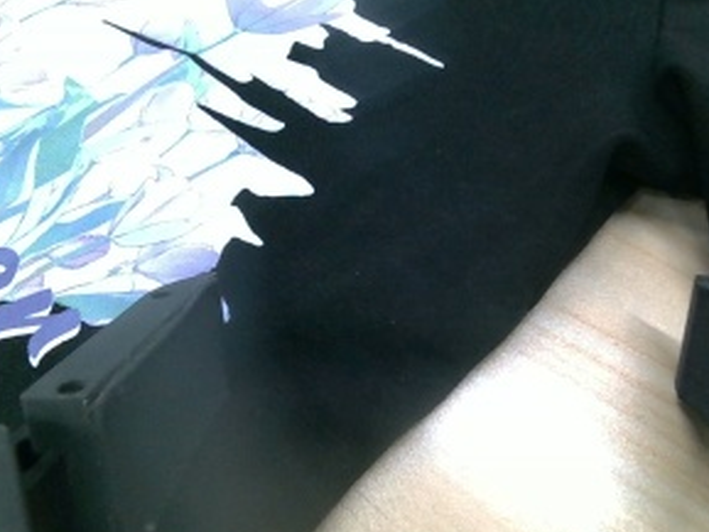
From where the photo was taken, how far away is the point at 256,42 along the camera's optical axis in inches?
5.77

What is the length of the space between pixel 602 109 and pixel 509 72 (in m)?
0.026

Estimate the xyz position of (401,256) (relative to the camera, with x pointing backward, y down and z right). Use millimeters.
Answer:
(-109, -2, 10)

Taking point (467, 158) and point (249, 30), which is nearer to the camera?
point (467, 158)

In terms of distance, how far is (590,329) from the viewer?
101 mm

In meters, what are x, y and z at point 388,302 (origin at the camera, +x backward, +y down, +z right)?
(-0.104, 0.007, 0.007)

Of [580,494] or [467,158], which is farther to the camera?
[467,158]

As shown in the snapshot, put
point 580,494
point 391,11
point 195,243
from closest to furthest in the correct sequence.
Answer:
point 580,494 < point 195,243 < point 391,11

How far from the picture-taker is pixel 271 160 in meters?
0.126

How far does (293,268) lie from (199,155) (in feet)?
0.129

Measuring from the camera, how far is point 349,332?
0.102 metres

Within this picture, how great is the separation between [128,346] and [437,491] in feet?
0.181

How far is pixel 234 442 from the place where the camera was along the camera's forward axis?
92 mm

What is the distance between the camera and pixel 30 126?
138 millimetres

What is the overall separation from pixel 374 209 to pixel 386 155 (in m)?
0.015

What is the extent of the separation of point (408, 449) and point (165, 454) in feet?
0.137

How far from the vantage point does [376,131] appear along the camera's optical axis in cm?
12.7

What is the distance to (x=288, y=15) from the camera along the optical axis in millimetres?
151

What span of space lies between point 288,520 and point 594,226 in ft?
0.266

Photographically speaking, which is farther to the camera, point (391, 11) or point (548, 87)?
point (391, 11)

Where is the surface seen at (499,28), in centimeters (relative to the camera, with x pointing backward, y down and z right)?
(-14.1, -6.4, 3.9)

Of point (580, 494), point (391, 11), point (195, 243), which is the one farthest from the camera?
point (391, 11)

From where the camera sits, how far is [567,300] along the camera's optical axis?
105mm
